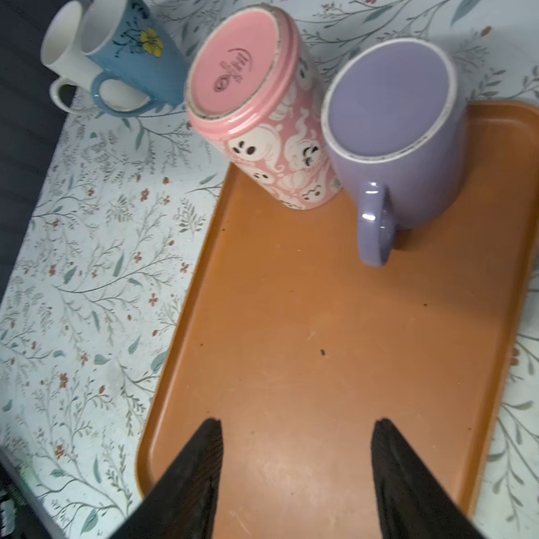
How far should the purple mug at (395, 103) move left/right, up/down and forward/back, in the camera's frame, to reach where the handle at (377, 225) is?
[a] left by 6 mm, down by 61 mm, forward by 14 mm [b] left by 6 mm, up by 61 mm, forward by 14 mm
[a] left by 6 mm, down by 61 mm, forward by 14 mm
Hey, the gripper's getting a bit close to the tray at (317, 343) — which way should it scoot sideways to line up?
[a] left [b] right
[b] right
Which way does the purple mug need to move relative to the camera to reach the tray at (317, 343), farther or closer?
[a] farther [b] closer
[a] farther
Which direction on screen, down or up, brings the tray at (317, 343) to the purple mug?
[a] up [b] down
[a] up
